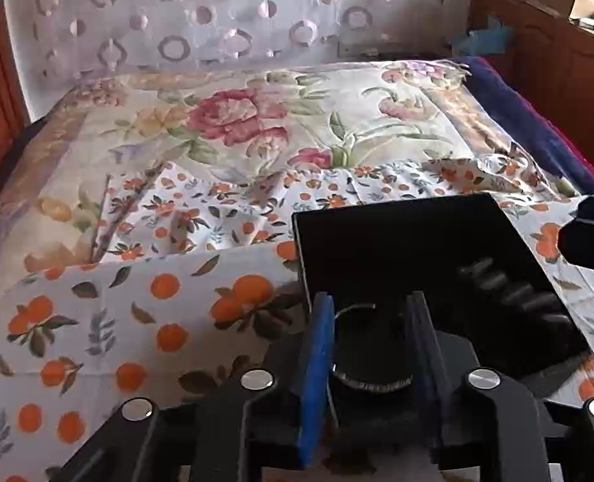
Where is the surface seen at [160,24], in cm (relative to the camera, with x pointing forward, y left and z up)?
(166.1, 71.4, 102.1)

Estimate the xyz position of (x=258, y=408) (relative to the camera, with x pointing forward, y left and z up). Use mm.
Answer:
(77, 9, -34)

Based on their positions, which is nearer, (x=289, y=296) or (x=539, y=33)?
(x=289, y=296)

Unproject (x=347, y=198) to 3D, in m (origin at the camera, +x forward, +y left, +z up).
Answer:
(0.748, -0.095, 0.081)

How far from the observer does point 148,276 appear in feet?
0.904

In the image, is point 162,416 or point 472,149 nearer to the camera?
point 162,416

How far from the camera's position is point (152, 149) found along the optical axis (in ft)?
2.975

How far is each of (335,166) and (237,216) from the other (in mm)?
263

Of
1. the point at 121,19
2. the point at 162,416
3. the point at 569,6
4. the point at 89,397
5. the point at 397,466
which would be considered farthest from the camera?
the point at 121,19

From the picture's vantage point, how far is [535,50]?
141.3 cm

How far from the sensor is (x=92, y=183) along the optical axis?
0.781m

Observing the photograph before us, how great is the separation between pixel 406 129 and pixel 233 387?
3.110 feet

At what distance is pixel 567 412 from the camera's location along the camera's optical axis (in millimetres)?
64

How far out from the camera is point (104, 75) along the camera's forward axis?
1769 mm

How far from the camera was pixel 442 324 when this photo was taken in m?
0.224

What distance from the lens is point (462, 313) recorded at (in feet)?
0.737

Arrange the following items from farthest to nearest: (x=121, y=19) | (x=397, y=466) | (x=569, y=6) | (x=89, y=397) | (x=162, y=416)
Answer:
(x=121, y=19) → (x=569, y=6) → (x=89, y=397) → (x=397, y=466) → (x=162, y=416)

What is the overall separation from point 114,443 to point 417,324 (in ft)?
0.262

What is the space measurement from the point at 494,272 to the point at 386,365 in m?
0.087

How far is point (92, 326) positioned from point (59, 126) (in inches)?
37.70

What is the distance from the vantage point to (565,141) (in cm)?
89.0

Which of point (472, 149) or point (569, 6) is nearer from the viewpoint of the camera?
point (472, 149)

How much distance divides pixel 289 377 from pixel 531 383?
12.5 cm
